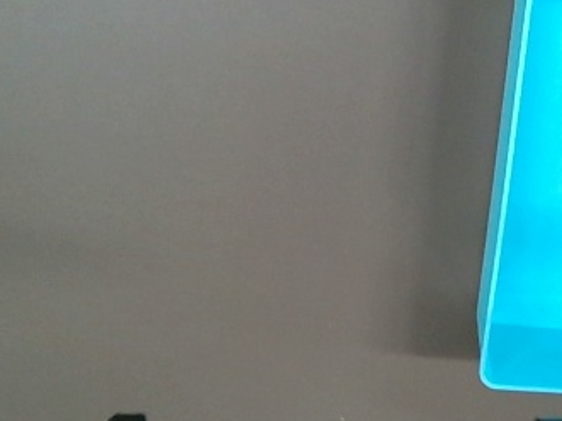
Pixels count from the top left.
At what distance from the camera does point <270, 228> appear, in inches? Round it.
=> 23 inches.
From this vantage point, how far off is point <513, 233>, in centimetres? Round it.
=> Depth: 56 centimetres.
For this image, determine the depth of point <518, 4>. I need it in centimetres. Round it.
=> Somewhere near 49 centimetres.
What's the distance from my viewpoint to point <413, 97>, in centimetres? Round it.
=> Depth: 54 centimetres.
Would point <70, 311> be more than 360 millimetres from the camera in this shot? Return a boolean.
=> True
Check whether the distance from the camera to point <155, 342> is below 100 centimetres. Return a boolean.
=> True
